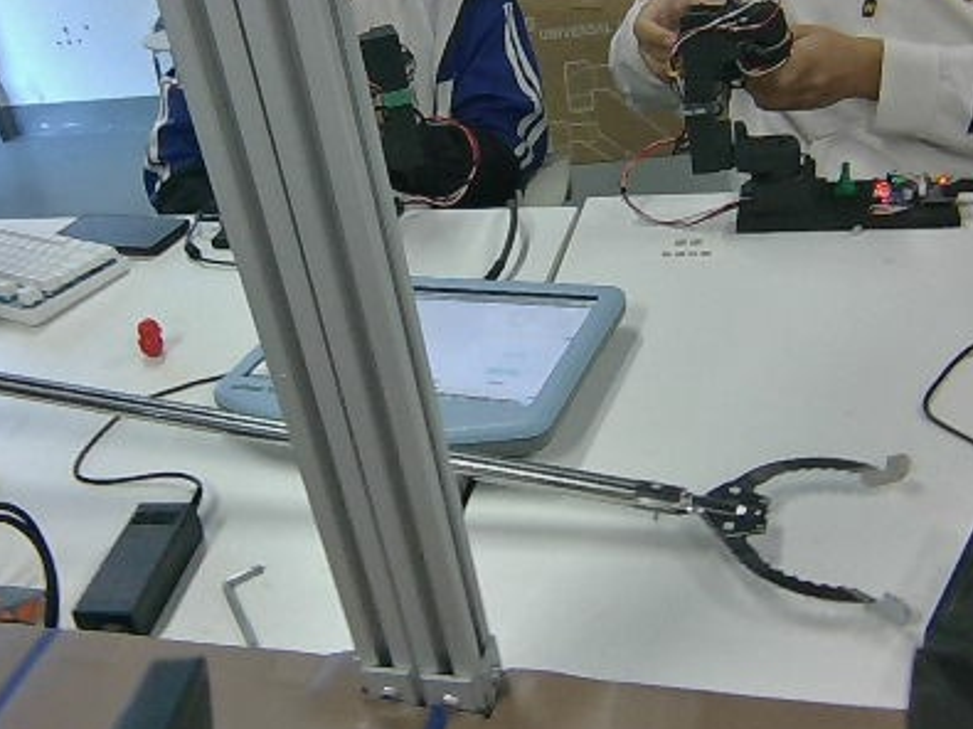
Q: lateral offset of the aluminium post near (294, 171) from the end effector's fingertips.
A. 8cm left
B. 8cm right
A. 8cm left
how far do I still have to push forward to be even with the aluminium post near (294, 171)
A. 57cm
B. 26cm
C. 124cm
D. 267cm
B. 26cm
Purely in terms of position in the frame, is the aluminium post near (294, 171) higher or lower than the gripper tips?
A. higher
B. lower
A. higher
